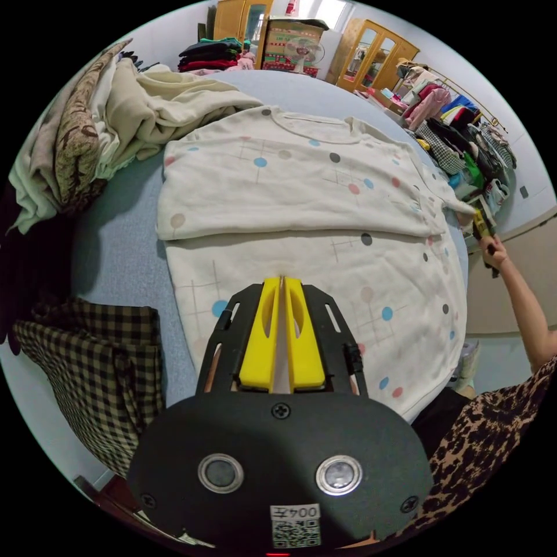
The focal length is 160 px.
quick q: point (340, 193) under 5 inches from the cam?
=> No.
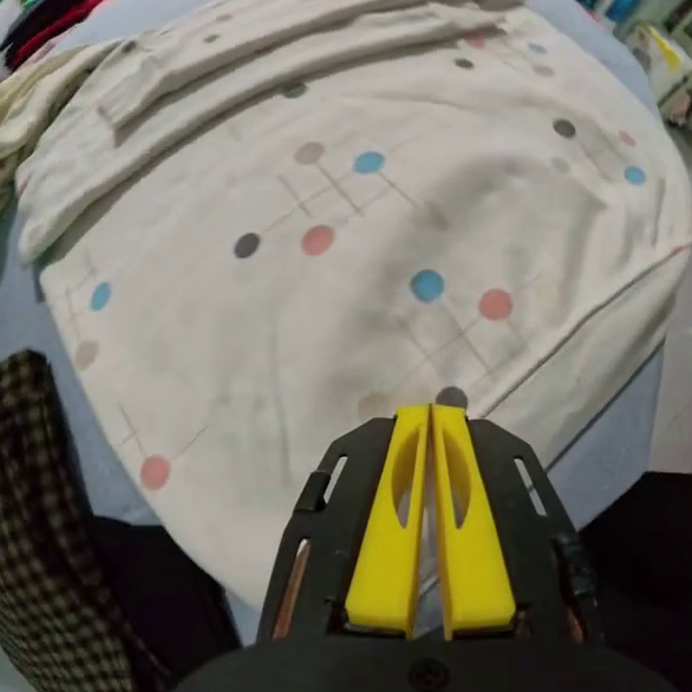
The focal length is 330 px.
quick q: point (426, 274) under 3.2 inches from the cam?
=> No.
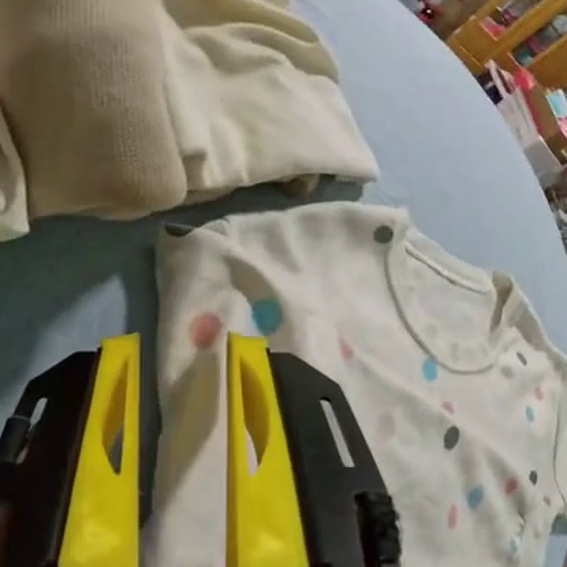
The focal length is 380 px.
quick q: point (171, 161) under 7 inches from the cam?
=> Yes.
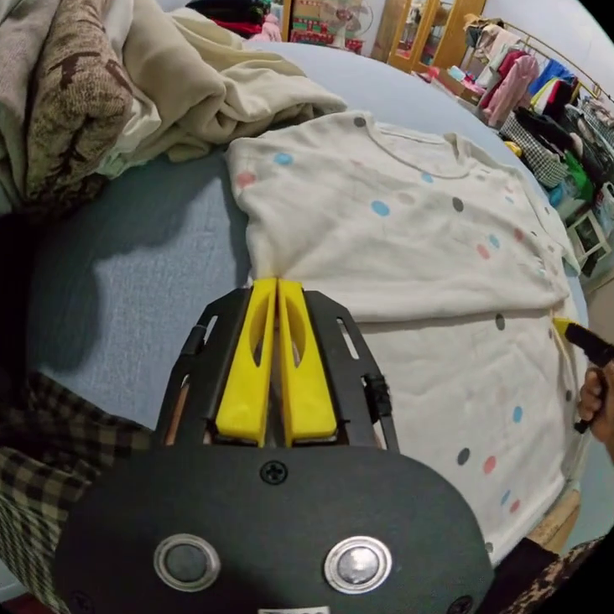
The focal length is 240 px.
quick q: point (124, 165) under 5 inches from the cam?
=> No.
